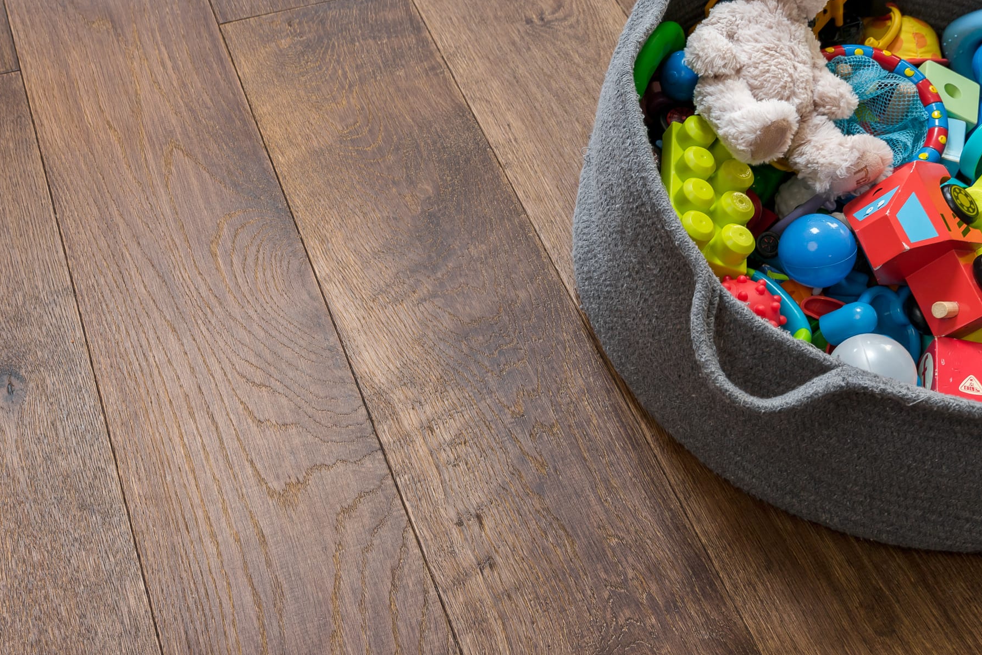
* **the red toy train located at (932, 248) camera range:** 1082 mm.
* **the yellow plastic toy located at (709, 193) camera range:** 1108 mm.
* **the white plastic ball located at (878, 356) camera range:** 1041 mm.
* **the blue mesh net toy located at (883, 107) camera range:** 1206 mm.
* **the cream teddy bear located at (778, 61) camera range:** 1148 mm.
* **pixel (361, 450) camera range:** 1123 mm.
